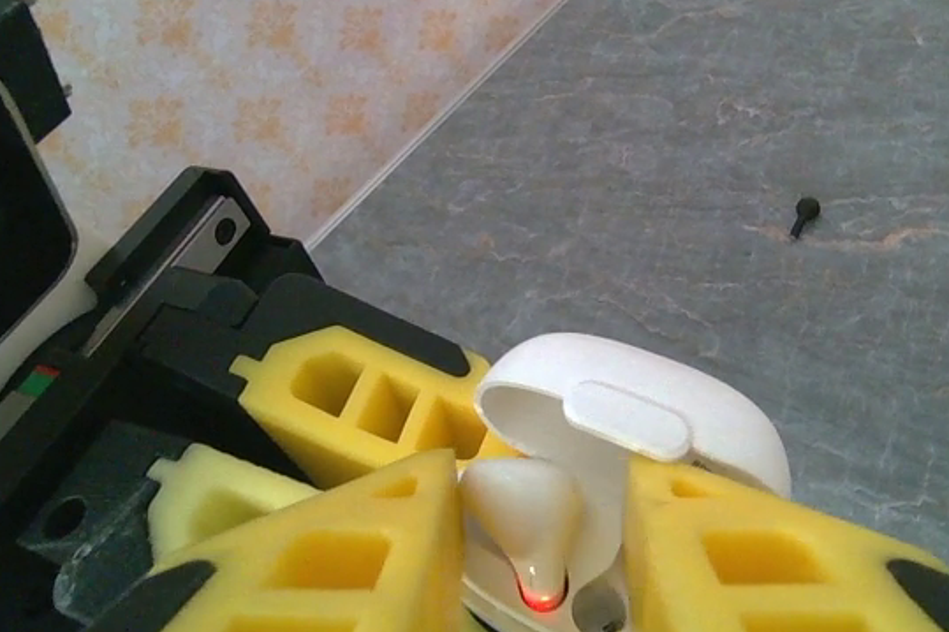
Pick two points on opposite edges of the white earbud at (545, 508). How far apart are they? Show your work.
Actual span: about 1.4 cm
Opposite edges: (497, 545), (576, 486)
Apparent span = sqrt((576 - 497)^2 + (545 - 486)^2) = 99 px
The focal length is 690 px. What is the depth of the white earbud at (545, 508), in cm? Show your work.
Depth = focal length * actual span / apparent span = 690 * 1.4 / 99 = 9.8 cm
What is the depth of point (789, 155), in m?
0.518
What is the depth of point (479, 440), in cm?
12.0
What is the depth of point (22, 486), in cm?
10.0
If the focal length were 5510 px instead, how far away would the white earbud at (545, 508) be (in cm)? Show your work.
Depth = focal length * actual span / apparent span = 5510 * 1.4 / 99 = 77.9 cm
